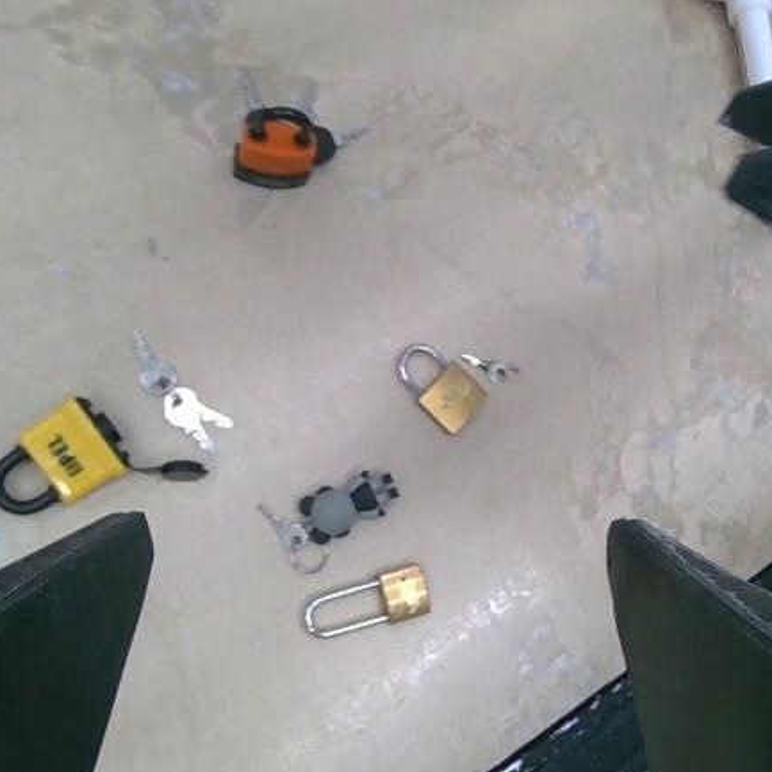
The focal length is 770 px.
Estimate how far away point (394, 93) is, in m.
0.517
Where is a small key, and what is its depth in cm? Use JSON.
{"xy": [186, 412], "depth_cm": 43.5}
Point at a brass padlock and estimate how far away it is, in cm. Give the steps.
Pixel: (453, 398)
Endpoints: (418, 404), (458, 363)
Apparent size = sqrt((458 - 418)**2 + (404 - 363)**2) = 57 px
True size ~ 3.7 cm
Depth = focal length * true size / apparent size = 770 * 3.7 / 57 = 50.0 cm
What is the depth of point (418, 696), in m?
0.454
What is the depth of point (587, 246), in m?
0.548
